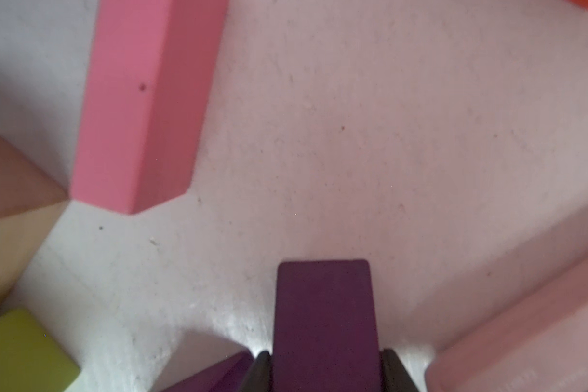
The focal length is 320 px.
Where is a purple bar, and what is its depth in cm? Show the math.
Pixel: (326, 340)
Edge pixels: (273, 349), (378, 346)
Apparent size = √((378 − 273)² + (349 − 346)²) = 105 px
Real size ≈ 2.8 cm
Distance from the camera = focal length × real size / apparent size = 320 × 2.8 / 105 = 8.5 cm
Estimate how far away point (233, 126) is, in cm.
9.8
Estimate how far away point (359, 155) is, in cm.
9.9
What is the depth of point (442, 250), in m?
0.104
